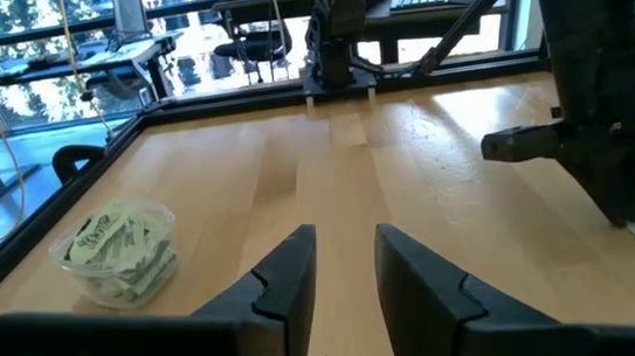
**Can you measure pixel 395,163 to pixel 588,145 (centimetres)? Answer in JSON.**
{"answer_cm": 20.0}

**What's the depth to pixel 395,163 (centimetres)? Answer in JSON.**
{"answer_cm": 45.8}

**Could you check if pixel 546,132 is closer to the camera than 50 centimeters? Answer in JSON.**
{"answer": true}

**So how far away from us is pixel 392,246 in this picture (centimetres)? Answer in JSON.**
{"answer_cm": 8.7}

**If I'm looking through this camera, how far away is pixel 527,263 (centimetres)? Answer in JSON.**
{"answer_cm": 30.1}

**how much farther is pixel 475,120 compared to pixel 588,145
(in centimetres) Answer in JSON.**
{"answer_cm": 24.2}

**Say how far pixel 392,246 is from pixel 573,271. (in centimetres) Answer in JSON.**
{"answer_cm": 27.1}

